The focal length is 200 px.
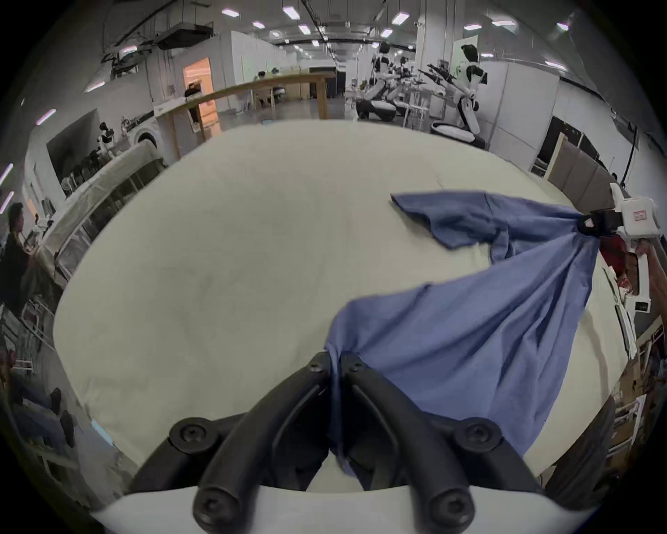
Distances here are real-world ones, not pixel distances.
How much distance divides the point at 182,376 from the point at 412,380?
206mm

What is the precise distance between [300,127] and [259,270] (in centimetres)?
72.3

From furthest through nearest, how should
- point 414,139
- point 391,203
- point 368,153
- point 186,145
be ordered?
point 186,145 → point 414,139 → point 368,153 → point 391,203

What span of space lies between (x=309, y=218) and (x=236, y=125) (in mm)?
4957

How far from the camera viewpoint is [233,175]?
0.387m

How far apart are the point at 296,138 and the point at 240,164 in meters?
0.240

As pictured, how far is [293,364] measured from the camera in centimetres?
15.1

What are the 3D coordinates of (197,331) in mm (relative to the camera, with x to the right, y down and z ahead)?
(-139, 66, 164)

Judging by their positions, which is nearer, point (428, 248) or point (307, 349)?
point (307, 349)

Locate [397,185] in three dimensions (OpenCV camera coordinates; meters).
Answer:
(0.120, -0.155, 0.341)

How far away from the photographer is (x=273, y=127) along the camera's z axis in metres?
0.696

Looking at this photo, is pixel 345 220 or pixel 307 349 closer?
pixel 307 349

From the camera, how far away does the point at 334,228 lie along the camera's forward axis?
0.259 m

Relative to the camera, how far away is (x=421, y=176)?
378mm

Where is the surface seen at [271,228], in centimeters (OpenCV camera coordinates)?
(-8.5, -5.4, 26.0)

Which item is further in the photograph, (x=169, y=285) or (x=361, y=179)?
(x=361, y=179)

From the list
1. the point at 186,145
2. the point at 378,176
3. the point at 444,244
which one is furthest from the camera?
the point at 186,145

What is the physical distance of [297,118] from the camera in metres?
3.282

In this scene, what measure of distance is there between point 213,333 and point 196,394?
0.209 ft

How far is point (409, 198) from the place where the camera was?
287mm

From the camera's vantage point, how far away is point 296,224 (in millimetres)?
264

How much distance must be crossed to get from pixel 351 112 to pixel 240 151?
3.553 metres

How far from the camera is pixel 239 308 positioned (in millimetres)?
183
